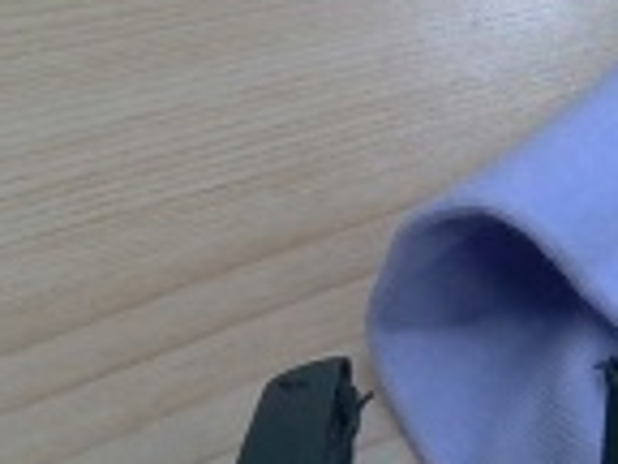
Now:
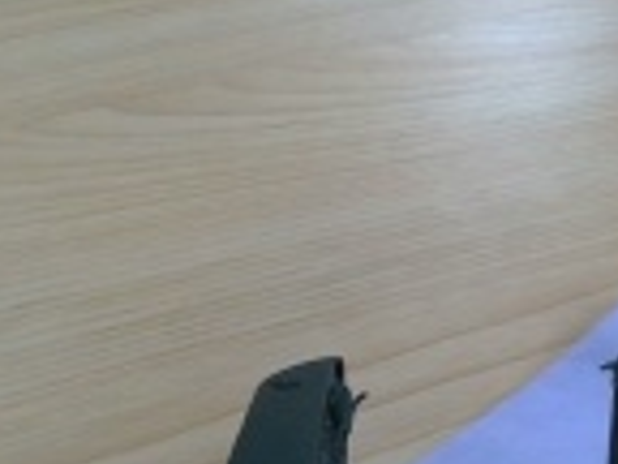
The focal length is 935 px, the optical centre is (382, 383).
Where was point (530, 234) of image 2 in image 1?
[537, 70]
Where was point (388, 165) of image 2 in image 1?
out of view
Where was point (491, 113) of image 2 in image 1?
out of view
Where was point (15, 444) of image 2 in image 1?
out of view
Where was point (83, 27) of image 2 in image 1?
out of view
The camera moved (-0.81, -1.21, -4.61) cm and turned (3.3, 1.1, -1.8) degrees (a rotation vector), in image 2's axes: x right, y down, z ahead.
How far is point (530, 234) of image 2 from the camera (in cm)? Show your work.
Match in image 1: (537, 70)
Lens distortion: small
Without the rotation = (537, 70) rotated by (-3.3, -1.1, 1.8) degrees = (525, 134)
Shift in y = 134 - 234 = -100 px
Pixels from centre = 134 - 383 = -249 px
Depth = (focal length * move down - pixels from centre * move ahead) / shift = (935 * (-1.21) - (-249) * (-4.61)) / (-100) = (-1131.35 - 1147.89) / (-100) = -2279.24 / (-100) = 22.8 cm
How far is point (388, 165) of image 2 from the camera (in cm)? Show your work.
Match in image 1: out of view, so can't triangulate
Depth ~ 23.7 cm
